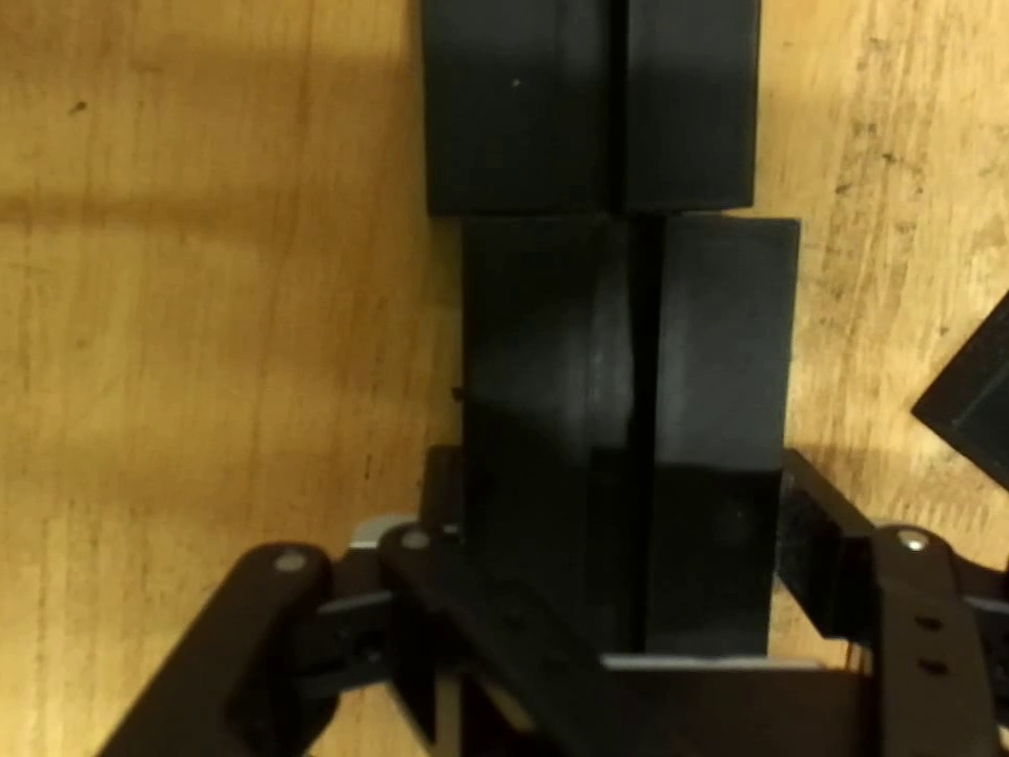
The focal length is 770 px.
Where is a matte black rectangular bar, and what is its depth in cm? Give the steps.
Location: (517, 56)
Opposite edges: (425, 108), (610, 103)
Size in pixels = sqrt((610 - 425)^2 + (108 - 103)^2) = 185 px
True size ≈ 3.4 cm
Depth = focal length * true size / size in pixels = 770 * 3.4 / 185 = 14.2 cm
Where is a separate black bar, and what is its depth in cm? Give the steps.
Location: (727, 292)
Opposite edges: (655, 432), (781, 439)
Size in pixels = sqrt((781 - 655)^2 + (439 - 432)^2) = 126 px
True size ≈ 2.4 cm
Depth = focal length * true size / size in pixels = 770 * 2.4 / 126 = 14.7 cm
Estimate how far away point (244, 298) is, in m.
0.160
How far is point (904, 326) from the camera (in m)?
0.171
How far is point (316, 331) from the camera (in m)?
0.163
